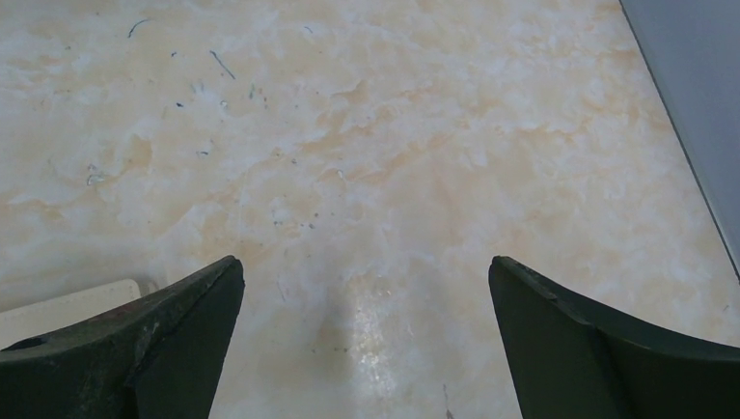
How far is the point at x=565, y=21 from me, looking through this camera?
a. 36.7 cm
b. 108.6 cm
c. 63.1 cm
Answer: a
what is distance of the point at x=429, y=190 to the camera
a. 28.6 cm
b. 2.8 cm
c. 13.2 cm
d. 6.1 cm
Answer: a
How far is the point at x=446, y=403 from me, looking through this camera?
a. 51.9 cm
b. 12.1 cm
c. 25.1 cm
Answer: c
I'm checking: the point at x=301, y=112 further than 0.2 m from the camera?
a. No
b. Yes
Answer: b
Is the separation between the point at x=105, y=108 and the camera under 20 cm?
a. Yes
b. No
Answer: b
